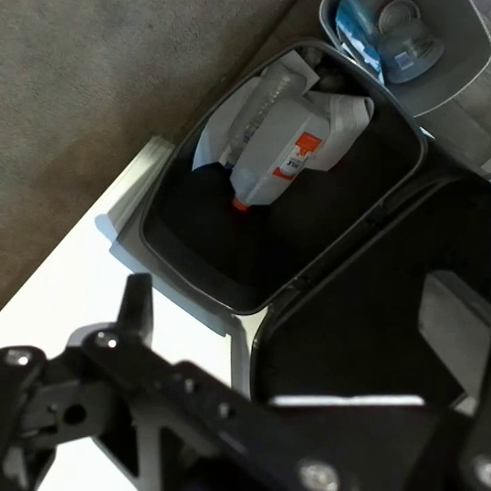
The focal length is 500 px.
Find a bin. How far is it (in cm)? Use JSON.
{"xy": [278, 258], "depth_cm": 85.1}
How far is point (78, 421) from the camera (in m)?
0.12
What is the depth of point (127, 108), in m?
1.25
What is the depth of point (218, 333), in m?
0.85
